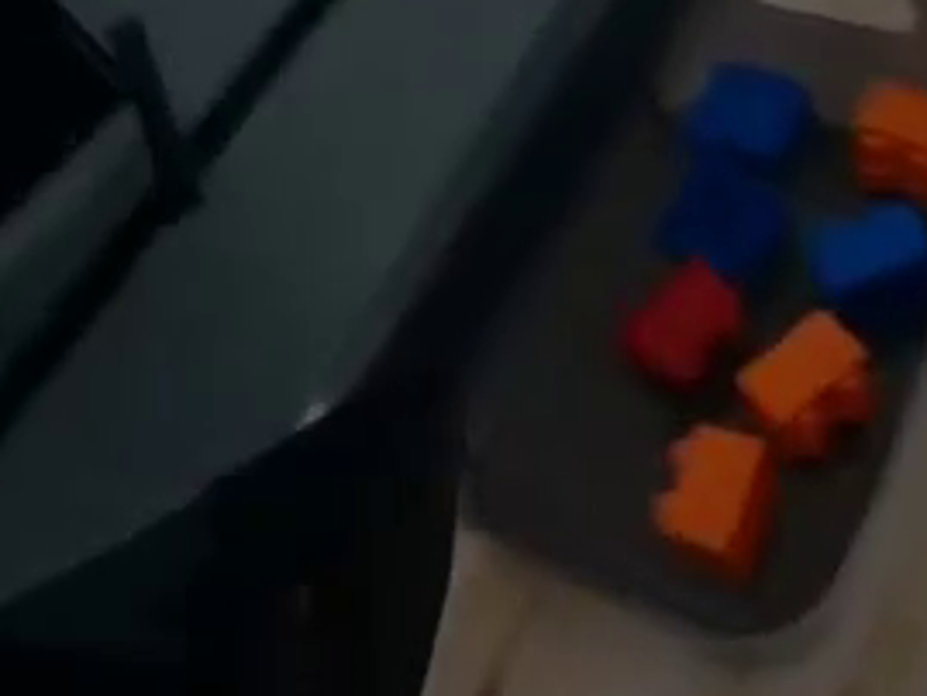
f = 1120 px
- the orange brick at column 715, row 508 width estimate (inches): 1.1
